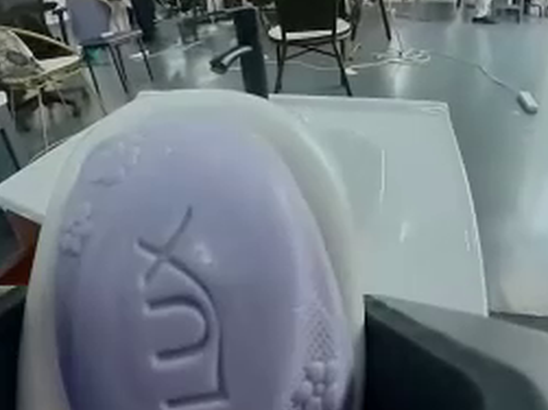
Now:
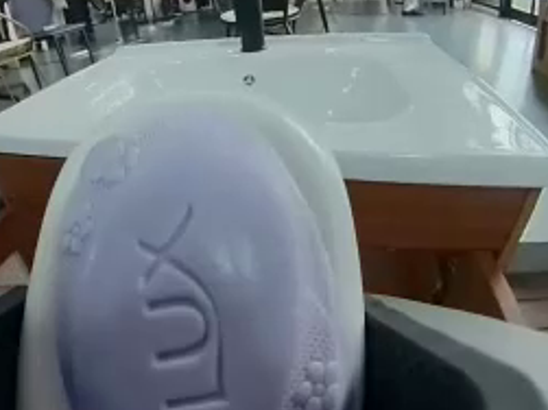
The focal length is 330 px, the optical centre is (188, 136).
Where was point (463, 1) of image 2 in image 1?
[540, 7]
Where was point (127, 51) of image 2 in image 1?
[148, 97]
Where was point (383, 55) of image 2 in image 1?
[382, 135]
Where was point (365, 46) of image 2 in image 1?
[370, 119]
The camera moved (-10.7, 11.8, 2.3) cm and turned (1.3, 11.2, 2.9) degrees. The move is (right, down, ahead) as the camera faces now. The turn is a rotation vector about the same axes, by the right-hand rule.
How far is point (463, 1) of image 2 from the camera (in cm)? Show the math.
Match in image 1: (540, 7)
Lens distortion: too large to triangulate
Depth ≈ 357.6 cm
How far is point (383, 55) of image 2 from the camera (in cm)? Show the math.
Match in image 1: (382, 135)
Lens distortion: too large to triangulate
Depth ≈ 44.4 cm
